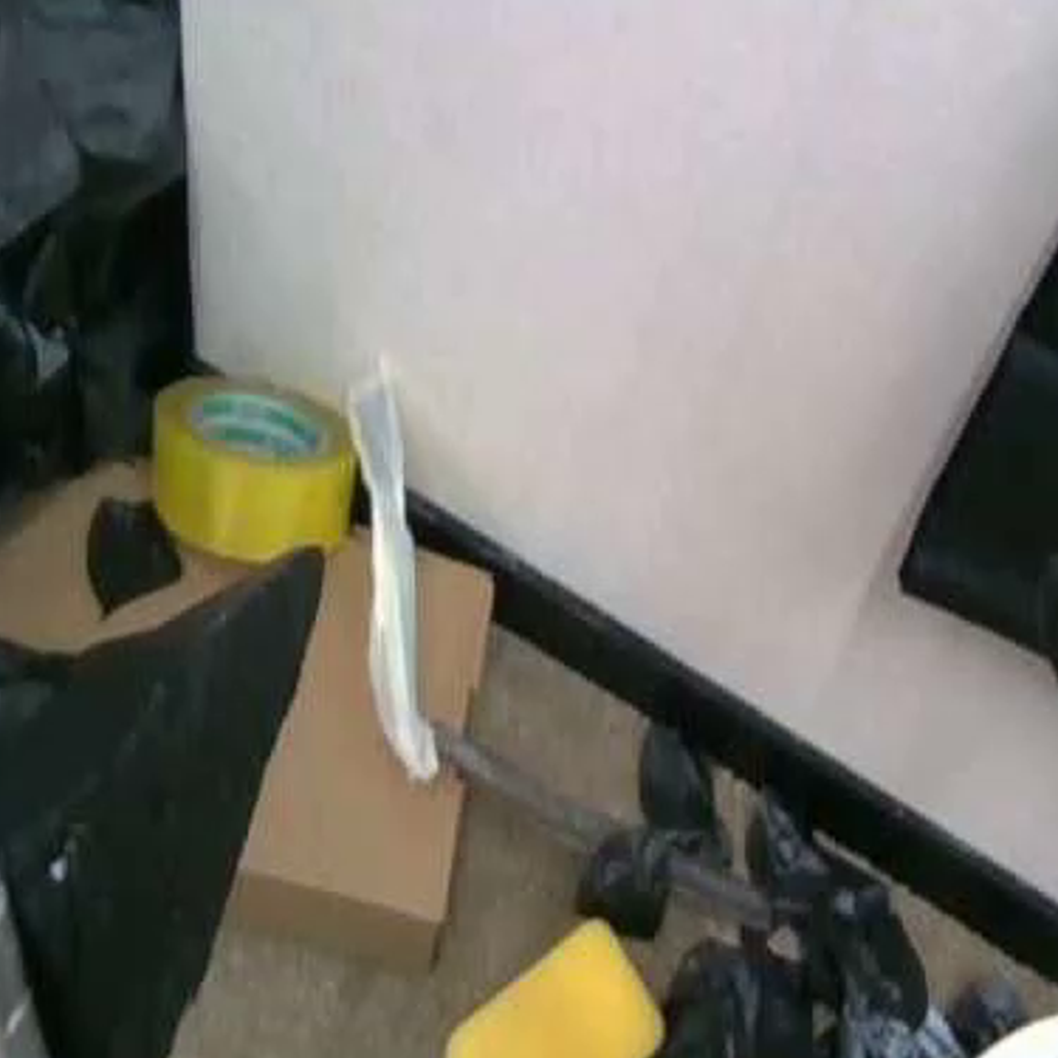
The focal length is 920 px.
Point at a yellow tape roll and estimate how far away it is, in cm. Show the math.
Position in the image: (255, 464)
Opposite edges: (153, 469), (354, 469)
Size in pixels = 354 − 153 = 201 px
Physical size ≈ 11.4 cm
Depth = focal length × physical size ÷ size in pixels = 920 × 11.4 ÷ 201 = 52.2 cm
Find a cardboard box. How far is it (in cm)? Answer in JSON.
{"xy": [348, 844], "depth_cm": 49.7}
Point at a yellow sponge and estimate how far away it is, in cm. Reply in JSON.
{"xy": [557, 1042], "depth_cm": 50.5}
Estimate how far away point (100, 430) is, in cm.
55.8
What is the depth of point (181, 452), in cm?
52.7
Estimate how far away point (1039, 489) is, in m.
0.44
